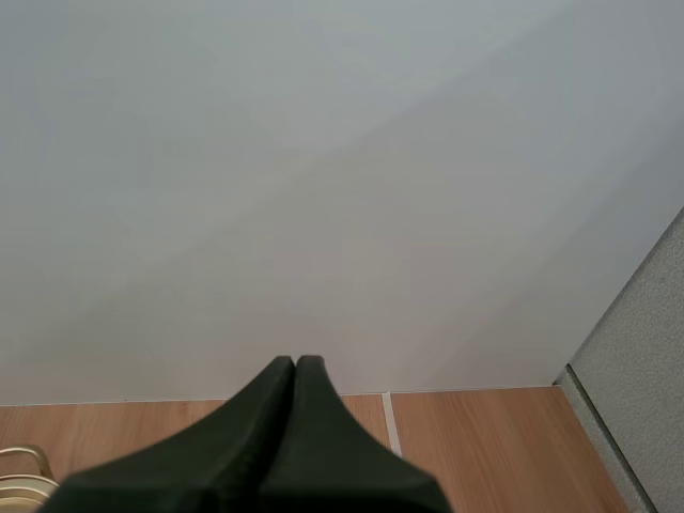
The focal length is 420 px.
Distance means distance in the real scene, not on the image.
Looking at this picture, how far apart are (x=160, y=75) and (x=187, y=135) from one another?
4.5cm

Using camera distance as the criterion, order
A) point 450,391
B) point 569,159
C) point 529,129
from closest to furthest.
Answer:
point 529,129, point 569,159, point 450,391

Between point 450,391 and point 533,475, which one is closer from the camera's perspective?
point 533,475

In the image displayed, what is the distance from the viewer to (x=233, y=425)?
72mm

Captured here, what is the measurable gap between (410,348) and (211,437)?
47.8cm

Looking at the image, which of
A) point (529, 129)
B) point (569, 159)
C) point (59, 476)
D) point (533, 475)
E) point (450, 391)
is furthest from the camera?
point (450, 391)

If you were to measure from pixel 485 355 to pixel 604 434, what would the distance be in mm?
179

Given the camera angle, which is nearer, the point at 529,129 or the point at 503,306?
the point at 529,129

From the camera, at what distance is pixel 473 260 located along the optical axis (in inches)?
16.95

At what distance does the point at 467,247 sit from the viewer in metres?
0.42

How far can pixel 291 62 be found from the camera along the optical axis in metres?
0.28

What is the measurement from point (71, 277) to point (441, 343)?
0.42 m

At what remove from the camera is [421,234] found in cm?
40.0

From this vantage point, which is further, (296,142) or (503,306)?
(503,306)

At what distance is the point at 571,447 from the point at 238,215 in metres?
0.52

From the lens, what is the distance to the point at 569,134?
34.4cm

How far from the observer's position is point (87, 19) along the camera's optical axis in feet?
0.84

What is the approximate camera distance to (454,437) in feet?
1.79

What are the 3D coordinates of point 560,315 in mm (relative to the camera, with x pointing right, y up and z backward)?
(267, -68, -510)

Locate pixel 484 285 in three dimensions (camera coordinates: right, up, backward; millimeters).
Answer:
(155, -28, -459)

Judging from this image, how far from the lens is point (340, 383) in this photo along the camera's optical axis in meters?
0.56

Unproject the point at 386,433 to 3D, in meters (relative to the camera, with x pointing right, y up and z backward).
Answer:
(0.055, -0.227, -0.542)

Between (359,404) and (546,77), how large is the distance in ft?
1.46
